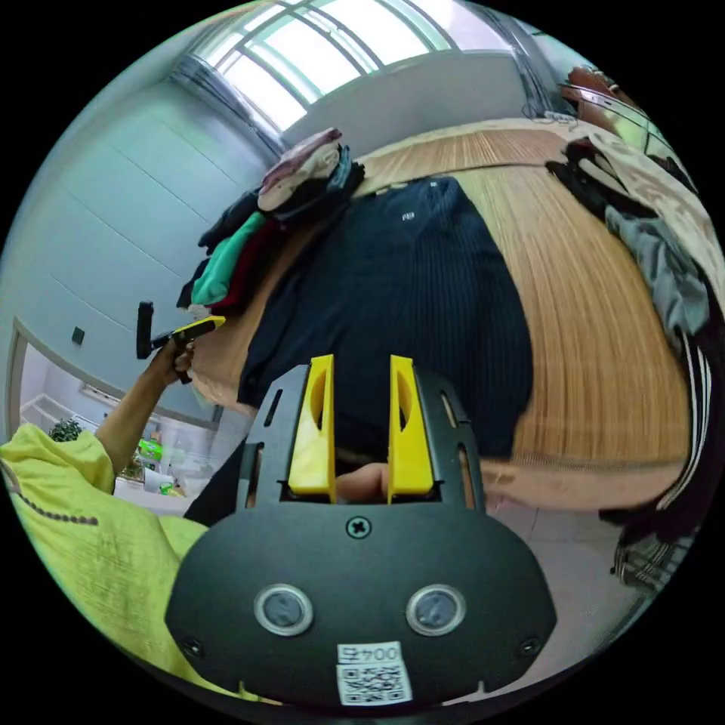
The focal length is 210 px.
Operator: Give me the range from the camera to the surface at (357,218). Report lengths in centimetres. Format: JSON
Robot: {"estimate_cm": 47.7}
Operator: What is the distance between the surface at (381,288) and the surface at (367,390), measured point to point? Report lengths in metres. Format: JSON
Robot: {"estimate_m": 0.163}
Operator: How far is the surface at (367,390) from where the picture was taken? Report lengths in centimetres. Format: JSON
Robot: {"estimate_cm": 24.9}
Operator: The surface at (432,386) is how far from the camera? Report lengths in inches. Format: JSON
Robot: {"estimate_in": 3.7}
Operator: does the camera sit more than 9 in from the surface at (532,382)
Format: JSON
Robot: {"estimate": false}
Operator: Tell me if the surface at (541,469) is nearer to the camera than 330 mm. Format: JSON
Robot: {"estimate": true}
